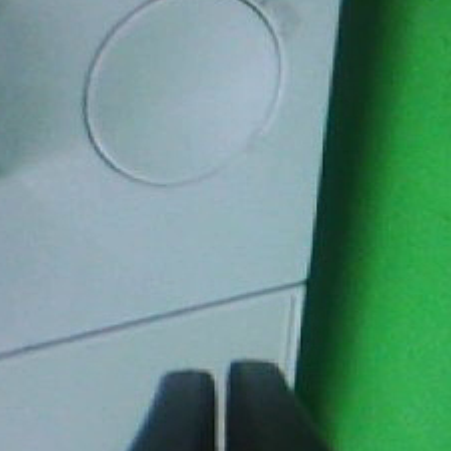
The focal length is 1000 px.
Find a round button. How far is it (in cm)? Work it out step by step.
Location: (183, 85)
Opposite edges: (108, 160), (257, 12)
Span in pixels = √((257 - 108)² + (160 - 12)²) = 210 px
Physical span ≈ 3.3 cm
Distance from the camera = focal length × physical span / span in pixels = 1000 × 3.3 / 210 = 15.7 cm
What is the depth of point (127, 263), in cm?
17.3
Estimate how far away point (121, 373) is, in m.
0.186
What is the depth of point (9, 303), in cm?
16.8
